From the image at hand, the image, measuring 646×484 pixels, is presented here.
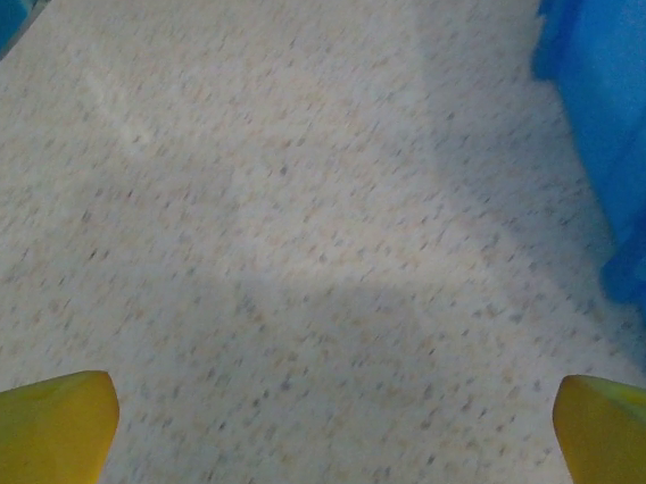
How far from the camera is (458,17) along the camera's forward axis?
0.945 ft

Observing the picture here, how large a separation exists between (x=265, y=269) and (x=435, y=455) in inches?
3.92

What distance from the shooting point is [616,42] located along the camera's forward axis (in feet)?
0.58

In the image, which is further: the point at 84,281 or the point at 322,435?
the point at 84,281

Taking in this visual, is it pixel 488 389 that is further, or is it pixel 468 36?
pixel 468 36

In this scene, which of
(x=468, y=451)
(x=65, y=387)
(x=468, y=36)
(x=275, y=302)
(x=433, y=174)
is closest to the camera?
(x=65, y=387)

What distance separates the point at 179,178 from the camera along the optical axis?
0.764 feet

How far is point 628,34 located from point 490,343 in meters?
0.13

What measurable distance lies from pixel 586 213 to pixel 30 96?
0.33 m

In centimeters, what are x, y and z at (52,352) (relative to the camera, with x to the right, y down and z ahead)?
(-11.3, 4.7, 18.5)

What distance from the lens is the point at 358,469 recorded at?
0.15 metres

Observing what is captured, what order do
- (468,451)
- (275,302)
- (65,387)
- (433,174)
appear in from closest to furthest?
(65,387) → (468,451) → (275,302) → (433,174)

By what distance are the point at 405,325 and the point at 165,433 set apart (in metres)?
0.10

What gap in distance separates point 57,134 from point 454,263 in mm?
238

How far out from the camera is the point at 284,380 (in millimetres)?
170

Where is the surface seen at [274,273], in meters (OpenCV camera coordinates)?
(-0.021, 0.014, 0.197)

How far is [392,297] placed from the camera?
0.607ft

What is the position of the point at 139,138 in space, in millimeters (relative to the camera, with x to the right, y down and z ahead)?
(-106, -60, 253)

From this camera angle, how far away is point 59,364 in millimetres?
182

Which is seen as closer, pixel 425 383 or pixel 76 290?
pixel 425 383

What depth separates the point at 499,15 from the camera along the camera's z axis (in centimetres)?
28.5

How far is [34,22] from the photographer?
0.34m

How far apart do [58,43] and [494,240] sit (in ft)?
1.08
